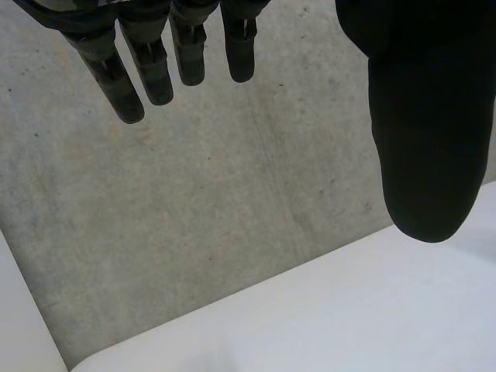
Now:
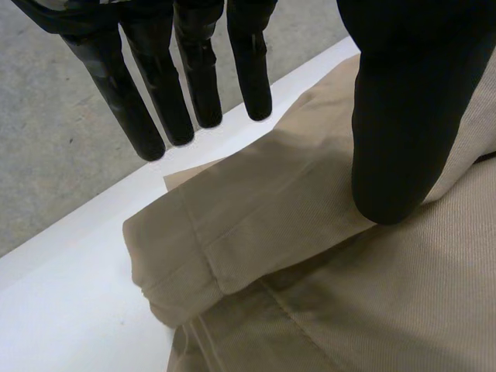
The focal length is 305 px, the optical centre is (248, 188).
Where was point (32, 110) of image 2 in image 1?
[193, 236]
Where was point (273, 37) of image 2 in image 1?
[374, 200]
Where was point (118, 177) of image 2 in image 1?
[233, 290]
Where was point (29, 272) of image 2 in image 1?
[163, 356]
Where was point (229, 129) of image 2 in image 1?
[325, 274]
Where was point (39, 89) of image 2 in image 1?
[201, 223]
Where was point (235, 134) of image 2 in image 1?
[330, 281]
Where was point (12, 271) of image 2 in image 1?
[152, 349]
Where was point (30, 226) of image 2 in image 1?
[166, 314]
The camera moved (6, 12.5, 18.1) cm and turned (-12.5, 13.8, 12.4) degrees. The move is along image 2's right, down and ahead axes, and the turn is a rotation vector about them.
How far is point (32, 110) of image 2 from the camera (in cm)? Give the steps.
In image 1: (193, 236)
Lens distortion: small
With the camera's turn undone = (193, 236) rotated by (12.5, -13.8, -12.4) degrees = (119, 190)
Shift in x = 119 - 32 = 87 px
Pixels from centre = 119 - 248 = -129 px
Depth = (focal length * move right - pixels from centre * move ahead) / shift = (305 * 6 - (-129) * 18.1) / 87 = (1830 - (-2334.9)) / 87 = 4164.9 / 87 = 47.9 cm
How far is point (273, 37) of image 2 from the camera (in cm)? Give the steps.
In image 1: (374, 200)
Lens distortion: small
With the camera's turn undone = (374, 200) rotated by (12.5, -13.8, -12.4) degrees = (289, 116)
Shift in y = 116 - 37 = 79 px
Pixels from centre = 116 - 188 = -72 px
Depth = (focal length * move down - pixels from centre * move ahead) / shift = (305 * 12.5 - (-72) * 18.1) / 79 = (3812.5 - (-1303.2)) / 79 = 5115.7 / 79 = 64.8 cm
